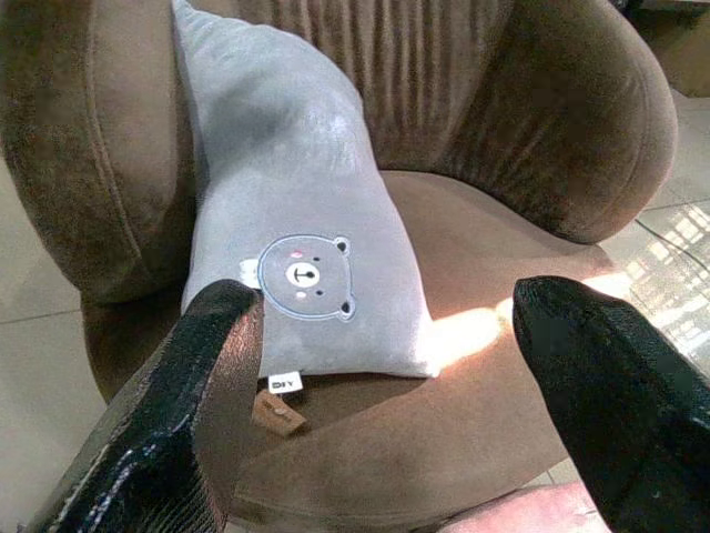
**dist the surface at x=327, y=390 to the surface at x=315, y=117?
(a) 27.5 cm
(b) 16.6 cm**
(a) 27.5 cm

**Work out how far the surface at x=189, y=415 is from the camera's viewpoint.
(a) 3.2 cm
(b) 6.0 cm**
(b) 6.0 cm

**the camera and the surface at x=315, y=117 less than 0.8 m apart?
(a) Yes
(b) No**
(a) Yes

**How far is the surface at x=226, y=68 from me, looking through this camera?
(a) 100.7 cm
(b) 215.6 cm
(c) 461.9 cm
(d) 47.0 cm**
(d) 47.0 cm

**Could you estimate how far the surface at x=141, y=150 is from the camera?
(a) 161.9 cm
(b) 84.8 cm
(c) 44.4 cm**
(c) 44.4 cm

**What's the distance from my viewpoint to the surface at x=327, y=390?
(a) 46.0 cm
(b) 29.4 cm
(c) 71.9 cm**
(a) 46.0 cm

